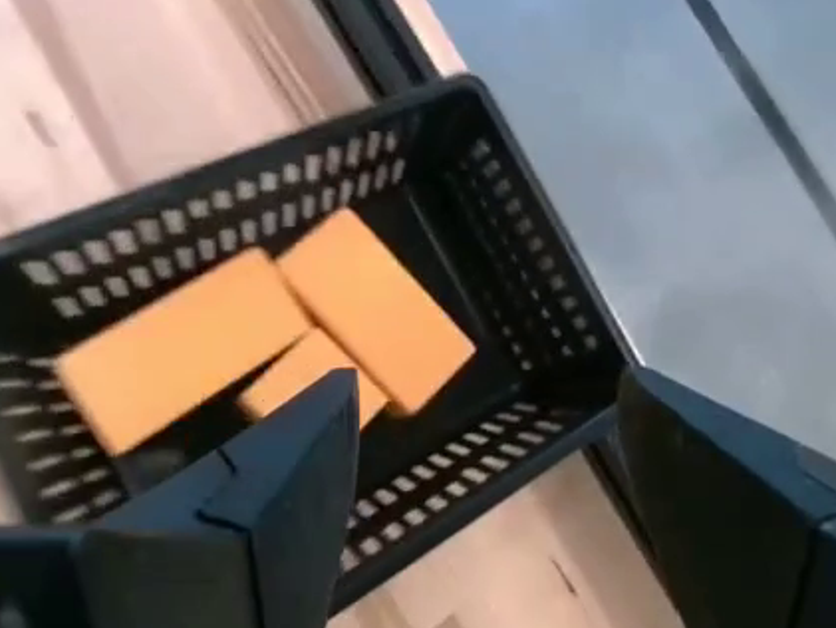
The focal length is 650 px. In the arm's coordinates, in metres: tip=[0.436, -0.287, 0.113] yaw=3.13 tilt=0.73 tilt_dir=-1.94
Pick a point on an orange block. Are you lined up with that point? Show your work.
Orange block: at (173, 352)
Going straight down, the gripper lands at: (363, 442)
Gap right in the picture ≈ -0.059 m
Gap up in the picture ≈ 0.019 m
Picture right, in the arm's axes = (cos(yaw), sin(yaw)) = (cos(3.13), sin(3.13)) = (-1.000, 0.012)
Picture up, in the arm's axes = (-sin(yaw), cos(yaw)) = (-0.012, -1.000)
Move = gap right × picture right + gap up × picture up = -0.059 × (-1.000, 0.012) + 0.019 × (-0.012, -1.000) = (0.059, -0.020) m
New position = tip + move = (0.436, -0.287) + (0.059, -0.020) = (0.495, -0.307) m
Length of the move = √(0.059² + (-0.020)²) = 0.062 m
Lined up (within 0.02 m)? 0.062 ≥ 0.02, so no
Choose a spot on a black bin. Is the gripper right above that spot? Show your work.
Black bin: at (416, 161)
Going straight down, the gripper lands at: (363, 442)
Gap right in the picture ≈ 0.011 m
Gap up in the picture ≈ 0.094 m
Picture right, in the arm's axes = (cos(yaw), sin(yaw)) = (cos(3.13), sin(3.13)) = (-1.000, 0.012)
Picture up, in the arm's axes = (-sin(yaw), cos(yaw)) = (-0.012, -1.000)
Move = gap right × picture right + gap up × picture up = 0.011 × (-1.000, 0.012) + 0.094 × (-0.012, -1.000) = (-0.012, -0.094) m
New position = tip + move = (0.436, -0.287) + (-0.012, -0.094) = (0.424, -0.381) m
Length of the move = √((-0.012)² + (-0.094)²) = 0.095 m
Lined up (within 0.02 m)? 0.095 ≥ 0.02, so no
